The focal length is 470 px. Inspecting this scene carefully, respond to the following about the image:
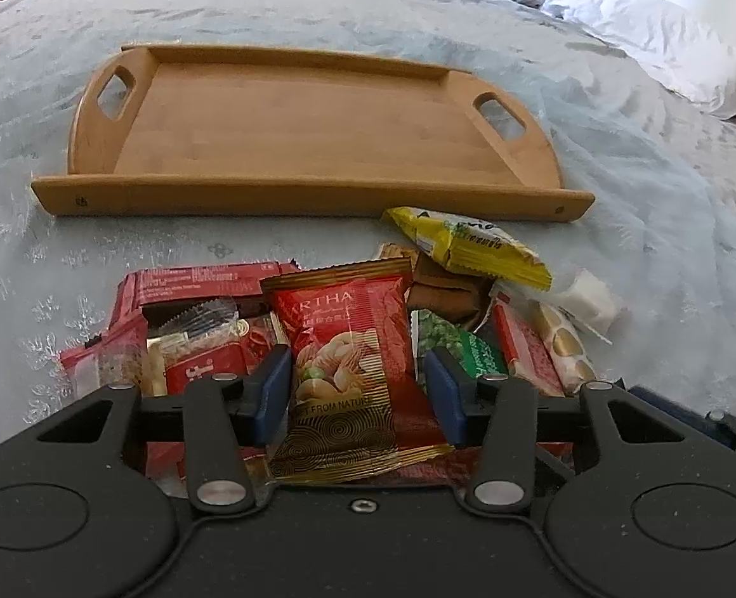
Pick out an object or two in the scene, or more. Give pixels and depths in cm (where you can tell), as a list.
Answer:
- wooden tray (302, 126): 34.7 cm
- long red wrapper (202, 281): 20.5 cm
- green pea packet (460, 346)
- yellow packet (467, 248): 23.3 cm
- red nut packet (350, 349): 15.0 cm

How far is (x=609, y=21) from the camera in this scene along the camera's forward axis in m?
1.062

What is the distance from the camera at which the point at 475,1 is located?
1078 mm

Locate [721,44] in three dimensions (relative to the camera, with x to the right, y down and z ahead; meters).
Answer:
(0.915, -0.614, 0.824)

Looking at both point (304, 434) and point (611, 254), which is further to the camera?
point (611, 254)

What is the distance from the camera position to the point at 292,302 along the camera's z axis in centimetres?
16.2

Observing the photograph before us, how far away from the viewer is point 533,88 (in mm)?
453

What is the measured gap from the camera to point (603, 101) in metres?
0.604

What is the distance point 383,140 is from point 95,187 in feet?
0.711

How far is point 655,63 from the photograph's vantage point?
37.50 inches

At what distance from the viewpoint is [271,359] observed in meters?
0.131

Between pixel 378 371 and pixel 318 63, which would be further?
pixel 318 63

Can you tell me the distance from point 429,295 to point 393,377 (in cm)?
9.2

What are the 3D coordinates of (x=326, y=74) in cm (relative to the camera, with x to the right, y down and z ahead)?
(-4.1, -22.1, 43.1)

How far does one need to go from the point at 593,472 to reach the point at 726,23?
1551 millimetres

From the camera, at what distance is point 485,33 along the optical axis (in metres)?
0.808

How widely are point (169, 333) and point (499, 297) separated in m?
0.157

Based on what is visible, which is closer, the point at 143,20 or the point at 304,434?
the point at 304,434
